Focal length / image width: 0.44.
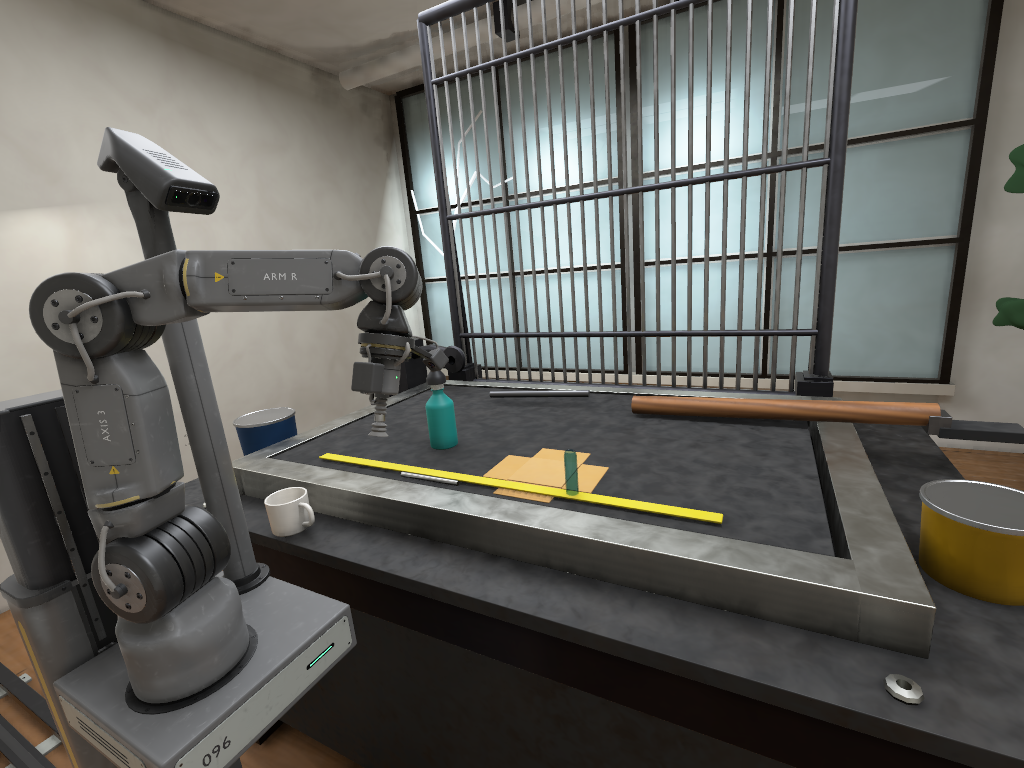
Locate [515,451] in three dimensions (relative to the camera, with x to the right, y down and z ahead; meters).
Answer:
(0.009, 0.175, 1.233)

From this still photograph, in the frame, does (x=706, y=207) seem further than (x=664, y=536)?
Yes

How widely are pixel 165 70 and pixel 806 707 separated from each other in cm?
392.8

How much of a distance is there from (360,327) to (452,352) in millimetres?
1261

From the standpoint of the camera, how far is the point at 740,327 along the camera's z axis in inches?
65.25

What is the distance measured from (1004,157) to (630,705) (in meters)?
3.683

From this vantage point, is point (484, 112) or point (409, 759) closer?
point (409, 759)

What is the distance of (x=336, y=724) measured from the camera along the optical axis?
4.414 ft

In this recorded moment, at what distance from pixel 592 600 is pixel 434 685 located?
549mm

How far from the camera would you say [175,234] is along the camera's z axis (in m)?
2.859

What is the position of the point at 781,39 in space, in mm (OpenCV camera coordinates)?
(1656, -2117, 2929)

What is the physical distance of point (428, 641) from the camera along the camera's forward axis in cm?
106.3

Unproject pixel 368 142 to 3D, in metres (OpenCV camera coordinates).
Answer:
(-1.260, -2.120, 4.185)

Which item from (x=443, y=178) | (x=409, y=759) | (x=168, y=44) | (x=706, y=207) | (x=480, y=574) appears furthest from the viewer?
(x=168, y=44)

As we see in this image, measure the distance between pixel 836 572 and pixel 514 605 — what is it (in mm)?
485

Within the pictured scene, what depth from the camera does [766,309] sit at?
10.942ft

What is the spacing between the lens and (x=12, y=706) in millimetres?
1730

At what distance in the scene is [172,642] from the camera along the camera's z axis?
0.607m

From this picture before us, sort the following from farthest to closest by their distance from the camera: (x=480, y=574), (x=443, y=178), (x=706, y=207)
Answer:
(x=443, y=178) > (x=706, y=207) > (x=480, y=574)

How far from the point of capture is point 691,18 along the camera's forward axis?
150.0cm

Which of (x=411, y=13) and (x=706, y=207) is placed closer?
(x=706, y=207)

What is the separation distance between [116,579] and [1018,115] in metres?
4.205

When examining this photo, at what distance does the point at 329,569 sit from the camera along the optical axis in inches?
39.89
